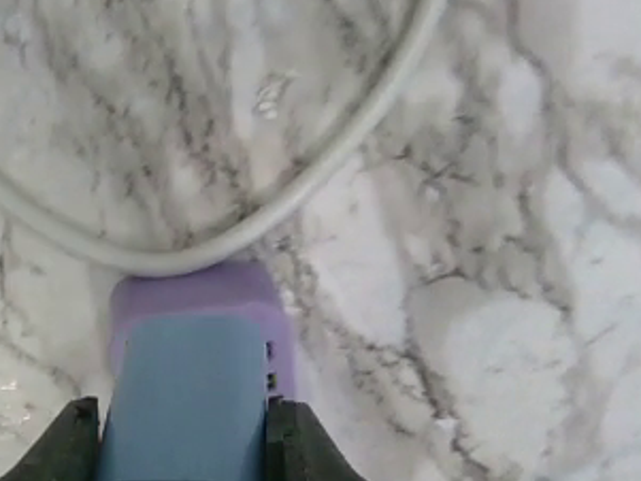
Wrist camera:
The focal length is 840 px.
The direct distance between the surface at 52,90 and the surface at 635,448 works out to 227 mm.
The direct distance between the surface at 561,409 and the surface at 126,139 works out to 169 mm.
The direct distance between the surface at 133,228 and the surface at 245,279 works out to 35 mm.
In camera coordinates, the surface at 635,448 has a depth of 298 mm.
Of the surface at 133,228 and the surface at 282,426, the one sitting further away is the surface at 133,228.
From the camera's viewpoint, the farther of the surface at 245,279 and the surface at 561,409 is the surface at 561,409.
